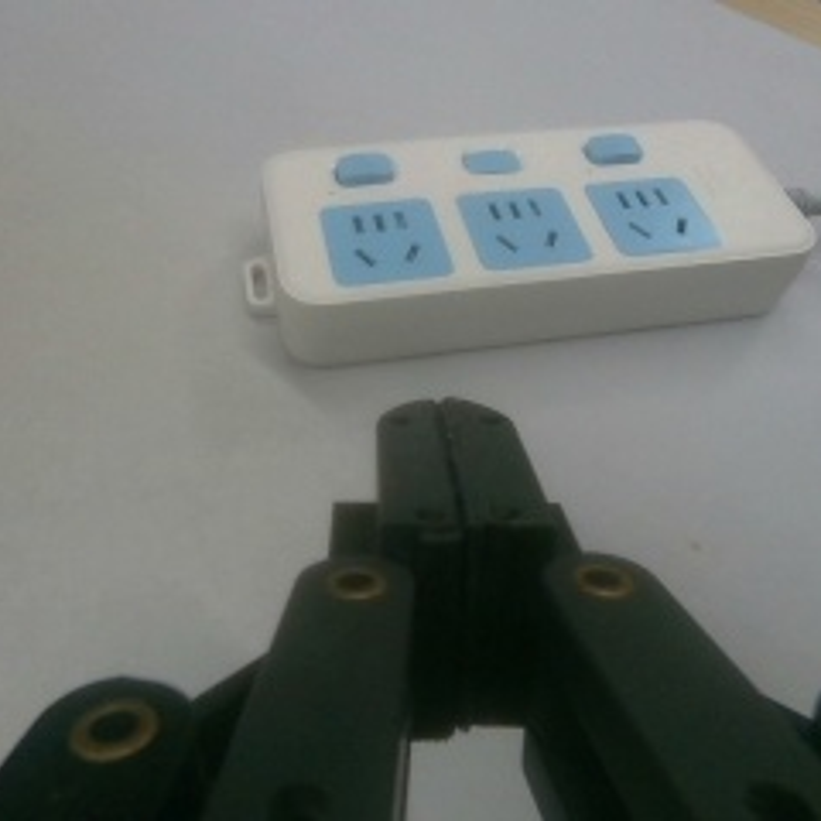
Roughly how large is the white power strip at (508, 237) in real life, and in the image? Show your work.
Real span ~ 17.5 cm
Endpoints: (246, 264), (794, 209)
Apparent span = sqrt((794 - 246)**2 + (264 - 209)**2) = 551 px
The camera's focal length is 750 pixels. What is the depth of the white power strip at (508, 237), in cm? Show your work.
Distance from the camera = focal length * real span / apparent span = 750 * 17.5 / 551 = 23.8 cm
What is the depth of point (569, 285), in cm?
21.5
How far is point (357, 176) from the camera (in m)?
0.230
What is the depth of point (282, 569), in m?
0.188
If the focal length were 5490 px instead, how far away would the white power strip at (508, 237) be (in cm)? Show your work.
Distance from the camera = focal length * real span / apparent span = 5490 * 17.5 / 551 = 174.4 cm
